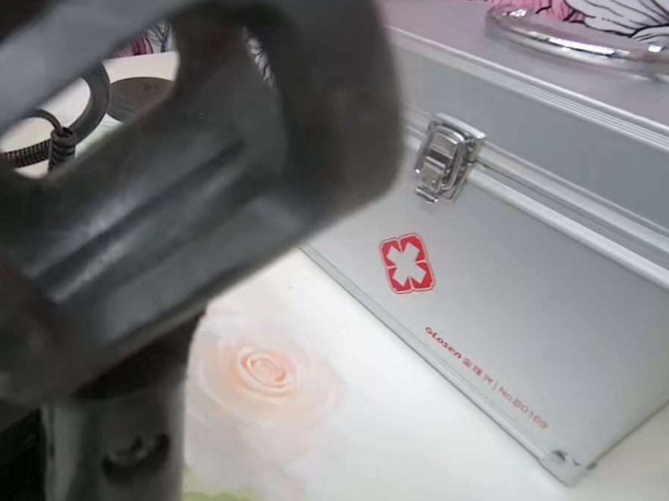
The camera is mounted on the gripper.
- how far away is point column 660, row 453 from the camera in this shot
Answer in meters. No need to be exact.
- About 0.34 m.
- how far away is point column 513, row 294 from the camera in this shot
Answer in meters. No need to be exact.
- About 0.29 m.
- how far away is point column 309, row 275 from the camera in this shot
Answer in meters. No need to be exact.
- About 0.38 m.
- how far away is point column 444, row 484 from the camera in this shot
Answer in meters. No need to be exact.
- About 0.28 m.
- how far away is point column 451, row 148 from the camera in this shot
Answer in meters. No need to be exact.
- About 0.29 m.
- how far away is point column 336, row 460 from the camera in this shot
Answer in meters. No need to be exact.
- About 0.27 m.
